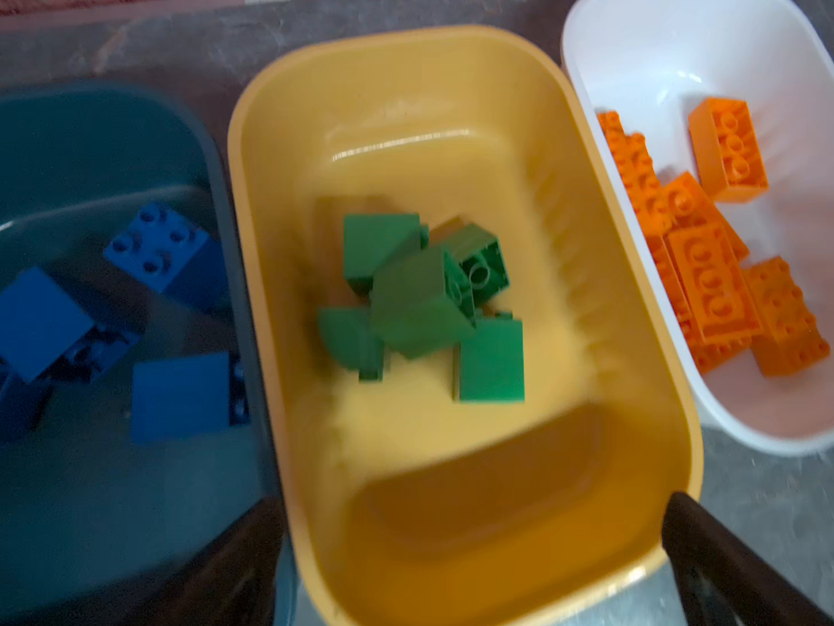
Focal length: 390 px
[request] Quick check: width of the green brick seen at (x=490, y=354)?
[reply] I'd estimate 33mm.
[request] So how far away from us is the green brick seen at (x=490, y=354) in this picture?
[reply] Estimated at 189mm.
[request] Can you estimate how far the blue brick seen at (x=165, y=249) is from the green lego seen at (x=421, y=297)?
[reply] About 120mm.
